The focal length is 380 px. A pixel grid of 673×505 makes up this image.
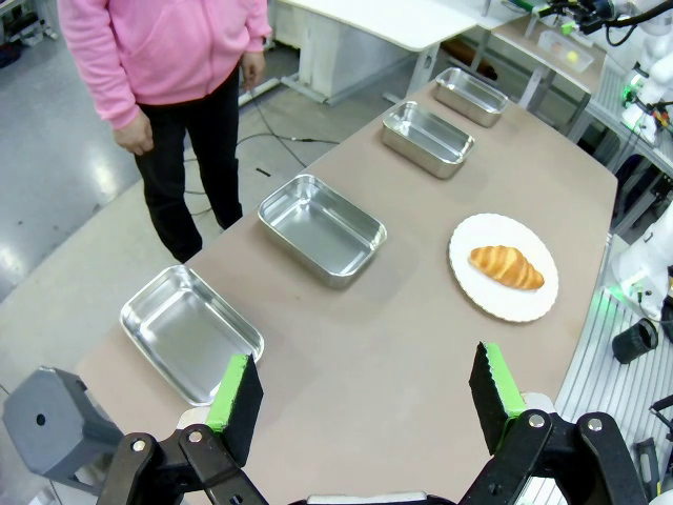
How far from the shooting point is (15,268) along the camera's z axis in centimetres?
138.6

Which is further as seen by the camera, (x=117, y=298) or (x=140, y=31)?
(x=117, y=298)

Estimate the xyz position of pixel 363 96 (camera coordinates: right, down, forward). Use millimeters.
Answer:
(176, -1067, 2359)

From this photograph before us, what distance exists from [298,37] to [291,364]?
2562mm

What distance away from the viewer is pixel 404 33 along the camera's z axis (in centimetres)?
115.1

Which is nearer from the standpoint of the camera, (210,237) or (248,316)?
(248,316)

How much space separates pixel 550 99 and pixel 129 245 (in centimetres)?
350.2

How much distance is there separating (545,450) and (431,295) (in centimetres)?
52.5

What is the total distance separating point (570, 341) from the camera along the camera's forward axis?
58.9cm

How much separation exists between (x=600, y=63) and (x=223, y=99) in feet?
6.66

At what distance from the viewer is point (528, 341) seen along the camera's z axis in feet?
1.90

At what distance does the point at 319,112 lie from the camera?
86.66 inches

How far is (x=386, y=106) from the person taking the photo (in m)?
2.33

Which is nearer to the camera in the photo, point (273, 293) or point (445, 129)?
point (273, 293)

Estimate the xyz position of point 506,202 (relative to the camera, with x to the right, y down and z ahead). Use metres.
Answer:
(0.357, -0.117, 0.744)

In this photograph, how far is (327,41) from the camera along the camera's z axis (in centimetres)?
191.3

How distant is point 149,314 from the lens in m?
0.51
